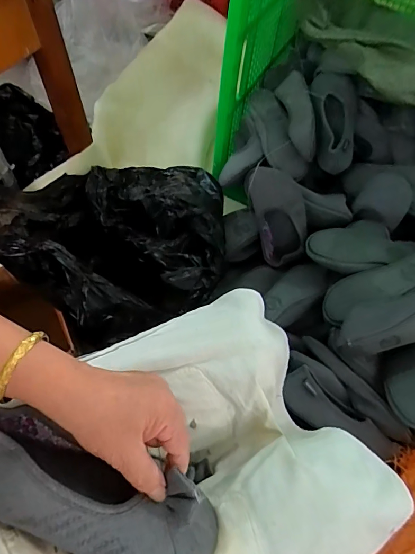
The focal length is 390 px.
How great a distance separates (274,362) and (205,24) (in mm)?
1276

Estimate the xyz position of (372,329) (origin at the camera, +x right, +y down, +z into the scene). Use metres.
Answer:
(0.273, 0.086, 0.646)

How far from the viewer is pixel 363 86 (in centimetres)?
84.8

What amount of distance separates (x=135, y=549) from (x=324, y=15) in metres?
1.073

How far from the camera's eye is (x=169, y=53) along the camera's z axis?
130.4 cm

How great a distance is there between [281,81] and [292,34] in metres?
0.149

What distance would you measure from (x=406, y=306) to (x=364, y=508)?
1.205 feet

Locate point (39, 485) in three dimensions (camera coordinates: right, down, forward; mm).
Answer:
(-126, 156, 292)

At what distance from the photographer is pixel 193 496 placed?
31.4cm

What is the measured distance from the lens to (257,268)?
2.757 ft

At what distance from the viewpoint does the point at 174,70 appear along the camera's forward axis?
52.26 inches

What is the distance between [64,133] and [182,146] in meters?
0.319

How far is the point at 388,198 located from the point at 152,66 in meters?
0.927

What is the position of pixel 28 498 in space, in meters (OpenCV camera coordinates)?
(-0.132, 0.164, 0.288)

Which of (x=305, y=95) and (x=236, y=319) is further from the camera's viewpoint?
(x=305, y=95)

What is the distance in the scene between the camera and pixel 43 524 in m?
0.293

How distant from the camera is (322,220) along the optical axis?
2.721 feet

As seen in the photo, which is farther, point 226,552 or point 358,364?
point 358,364

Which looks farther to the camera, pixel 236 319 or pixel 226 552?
pixel 236 319

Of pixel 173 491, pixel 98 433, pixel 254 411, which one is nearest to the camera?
pixel 98 433

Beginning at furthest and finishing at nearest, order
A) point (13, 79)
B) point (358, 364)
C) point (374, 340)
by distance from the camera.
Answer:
1. point (13, 79)
2. point (358, 364)
3. point (374, 340)

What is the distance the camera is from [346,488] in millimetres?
358

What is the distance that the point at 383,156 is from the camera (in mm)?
843
